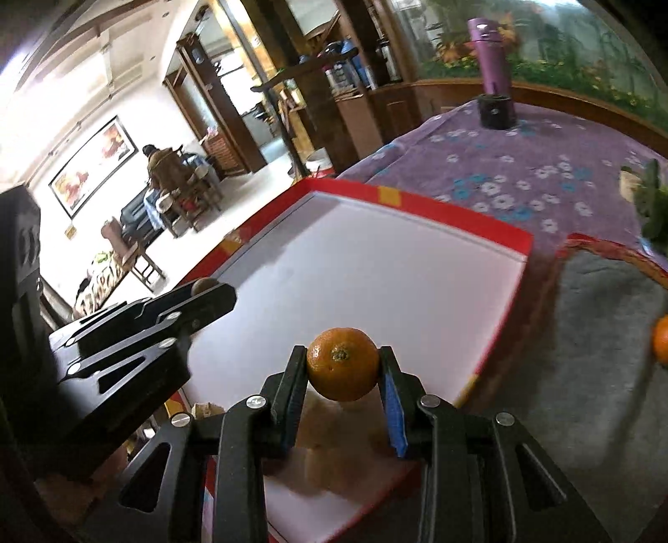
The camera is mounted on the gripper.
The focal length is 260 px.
Seen from the camera, point (299,362) lies at a depth of 10.3 centimeters.
Point (221,159) has a depth from the camera of 347.5 centimeters.
Behind point (378,503), at a greater camera distance, sits point (494,397), by 2.4 centimeters.
The range from the camera to point (416,222) is 21.4 centimeters.
Point (378,503) lies at a distance from point (494,397) of about 7.9 centimeters.
Point (540,194) sits 19.7 centimeters from the camera.
The camera depth at point (169,207) is 245.9 centimeters.
A string stretched from point (416,222) to point (169,207) would measure 320.5 centimeters.
